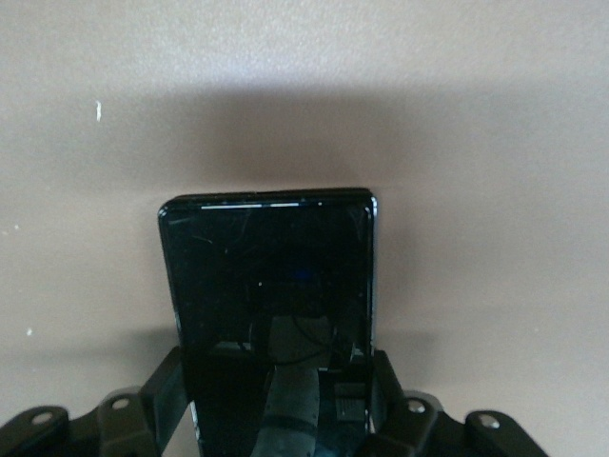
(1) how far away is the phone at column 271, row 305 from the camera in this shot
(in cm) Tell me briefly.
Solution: The camera is separated from the phone at column 271, row 305 by 12.3 cm.
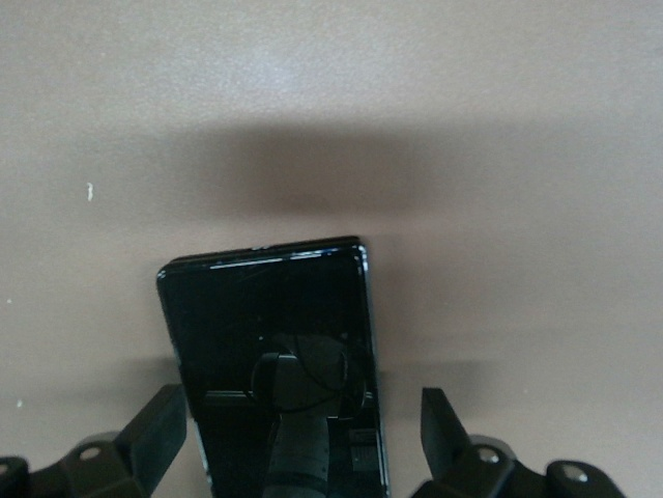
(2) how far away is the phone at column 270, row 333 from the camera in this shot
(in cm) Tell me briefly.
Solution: The camera is separated from the phone at column 270, row 333 by 13.9 cm.
